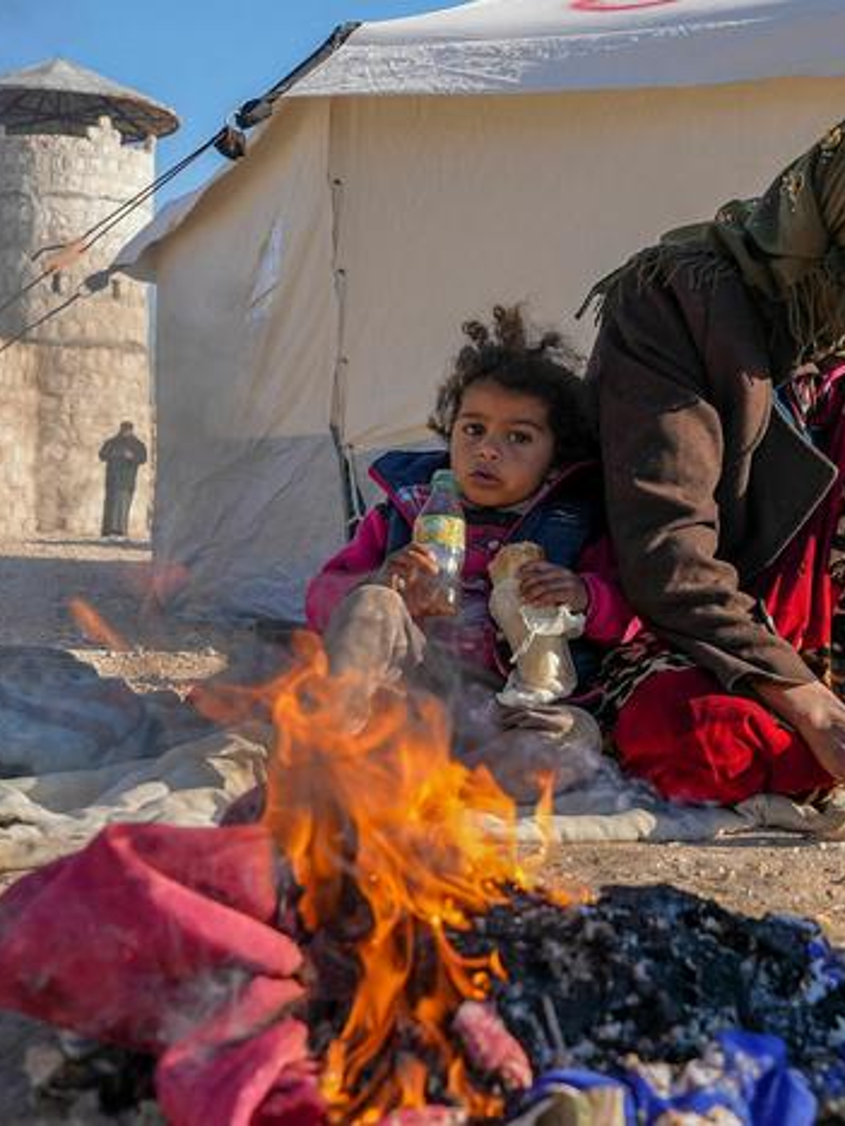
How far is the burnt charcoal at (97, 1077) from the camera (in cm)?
130.9
